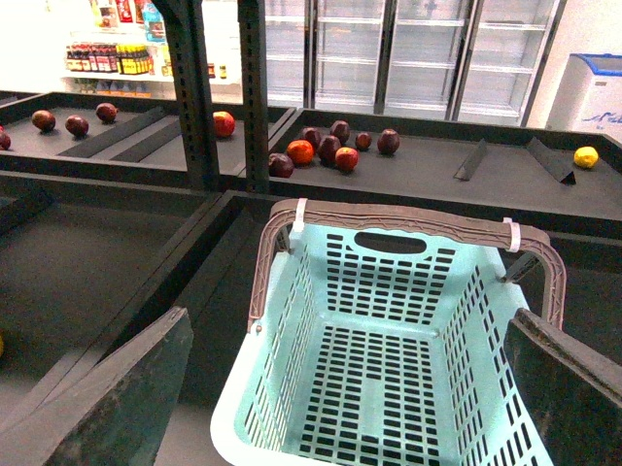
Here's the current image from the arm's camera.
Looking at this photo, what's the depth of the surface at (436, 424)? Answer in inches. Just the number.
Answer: 19.9
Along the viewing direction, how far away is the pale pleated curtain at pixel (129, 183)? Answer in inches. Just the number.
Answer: pale pleated curtain not visible
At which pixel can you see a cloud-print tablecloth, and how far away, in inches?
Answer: not in frame
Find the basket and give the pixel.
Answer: (292, 320)
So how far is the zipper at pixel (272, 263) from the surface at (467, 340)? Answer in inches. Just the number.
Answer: not found
